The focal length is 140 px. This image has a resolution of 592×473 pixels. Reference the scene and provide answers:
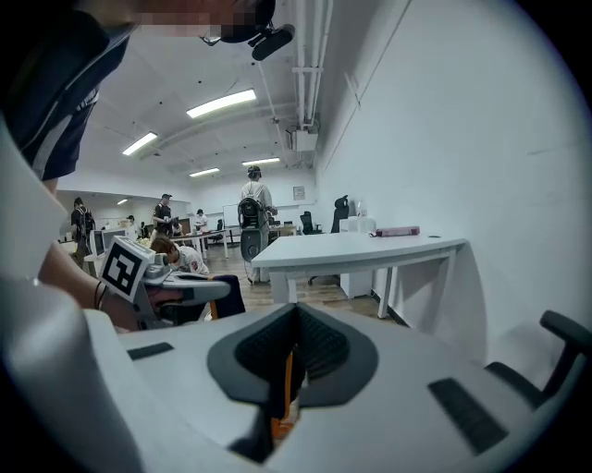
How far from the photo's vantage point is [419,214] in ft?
2.287

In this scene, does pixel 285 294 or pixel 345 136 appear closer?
pixel 285 294

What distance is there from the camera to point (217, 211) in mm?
5172

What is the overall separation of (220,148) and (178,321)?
201.65 inches

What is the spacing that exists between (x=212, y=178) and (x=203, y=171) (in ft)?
3.094

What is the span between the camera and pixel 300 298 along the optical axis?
57.71 inches

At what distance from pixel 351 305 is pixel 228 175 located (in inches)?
227.01

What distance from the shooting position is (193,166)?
14.354 ft

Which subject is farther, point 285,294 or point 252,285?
point 252,285

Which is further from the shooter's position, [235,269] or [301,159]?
[301,159]

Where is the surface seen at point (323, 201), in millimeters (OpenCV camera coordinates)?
(821, -966, 4116)

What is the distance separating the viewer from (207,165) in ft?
15.096

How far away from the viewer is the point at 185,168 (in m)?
4.348

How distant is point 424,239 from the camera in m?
0.471

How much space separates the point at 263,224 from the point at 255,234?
0.184 m

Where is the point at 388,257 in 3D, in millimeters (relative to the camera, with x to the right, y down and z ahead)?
(312, 79, 416)

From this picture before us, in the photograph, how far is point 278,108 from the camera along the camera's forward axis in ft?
8.120
